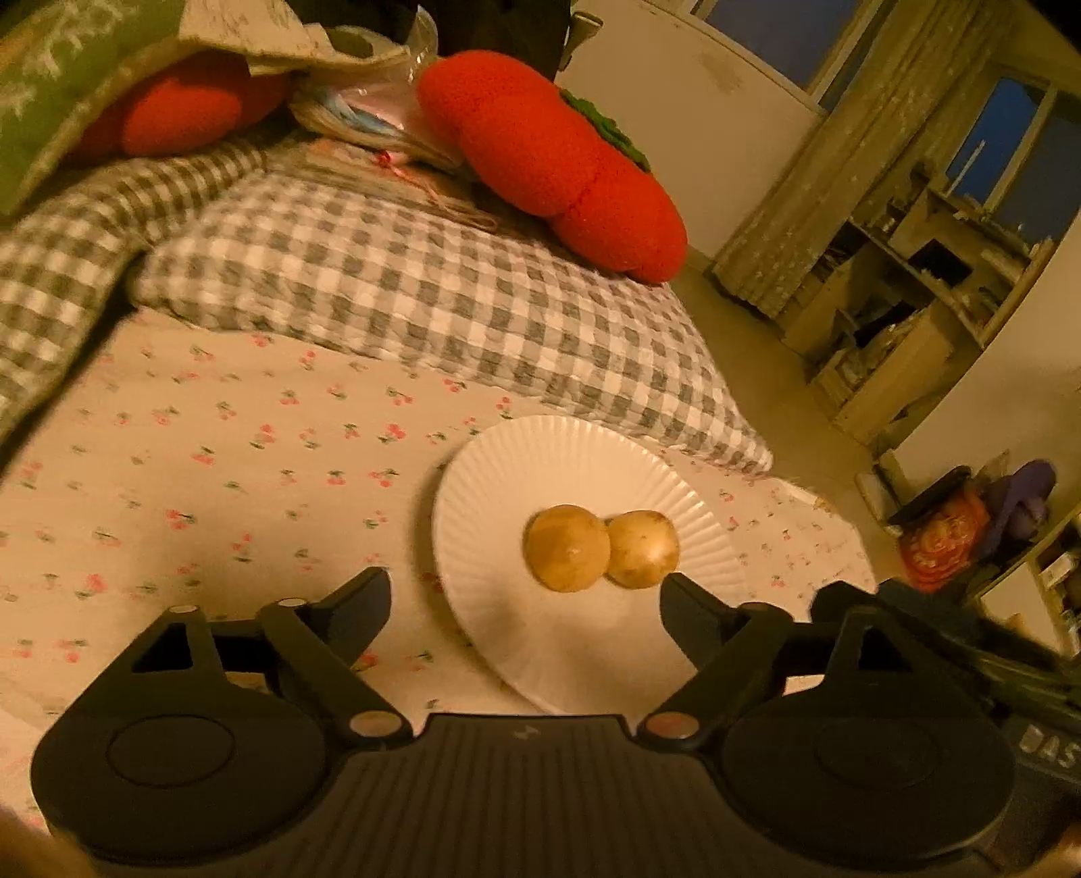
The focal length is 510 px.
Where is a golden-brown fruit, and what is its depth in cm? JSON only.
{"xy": [565, 537], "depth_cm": 28.2}
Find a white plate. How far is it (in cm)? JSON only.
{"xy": [594, 650], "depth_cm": 27.6}
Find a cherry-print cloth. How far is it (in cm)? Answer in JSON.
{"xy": [230, 473], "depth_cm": 26.3}
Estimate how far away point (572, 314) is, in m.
0.416
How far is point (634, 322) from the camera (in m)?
0.451
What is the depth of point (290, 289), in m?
0.326
